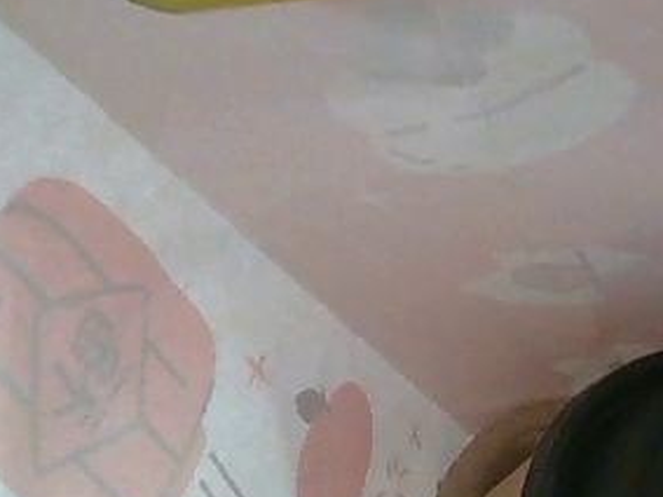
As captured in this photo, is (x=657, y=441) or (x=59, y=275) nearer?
(x=59, y=275)

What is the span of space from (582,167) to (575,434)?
61mm

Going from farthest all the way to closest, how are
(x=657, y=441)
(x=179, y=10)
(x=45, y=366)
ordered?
(x=657, y=441) → (x=45, y=366) → (x=179, y=10)

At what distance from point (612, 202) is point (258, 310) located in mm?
66

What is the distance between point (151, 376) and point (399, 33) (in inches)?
2.48

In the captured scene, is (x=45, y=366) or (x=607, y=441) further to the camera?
(x=607, y=441)

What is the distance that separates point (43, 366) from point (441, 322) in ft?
0.334

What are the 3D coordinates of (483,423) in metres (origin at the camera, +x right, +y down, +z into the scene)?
(0.044, 0.051, 0.262)

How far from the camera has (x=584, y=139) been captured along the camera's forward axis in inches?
5.45

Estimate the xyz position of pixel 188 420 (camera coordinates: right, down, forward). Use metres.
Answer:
(-0.023, 0.028, 0.150)

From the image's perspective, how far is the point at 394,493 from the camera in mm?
226

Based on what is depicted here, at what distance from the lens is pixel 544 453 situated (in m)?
0.179

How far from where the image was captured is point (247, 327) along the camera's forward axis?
0.548 feet

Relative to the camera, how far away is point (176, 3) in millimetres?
85

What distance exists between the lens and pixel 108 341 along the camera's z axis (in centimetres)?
13.3

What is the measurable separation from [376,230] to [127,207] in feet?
0.156

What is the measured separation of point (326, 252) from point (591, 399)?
62mm

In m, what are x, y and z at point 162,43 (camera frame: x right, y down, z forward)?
(-0.021, -0.026, 0.123)

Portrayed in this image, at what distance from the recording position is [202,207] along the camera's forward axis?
15.5 centimetres

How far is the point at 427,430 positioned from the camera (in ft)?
0.804

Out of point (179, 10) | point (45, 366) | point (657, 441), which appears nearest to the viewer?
point (179, 10)

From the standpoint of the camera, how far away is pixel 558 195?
0.153 meters

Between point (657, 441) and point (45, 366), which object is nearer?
point (45, 366)
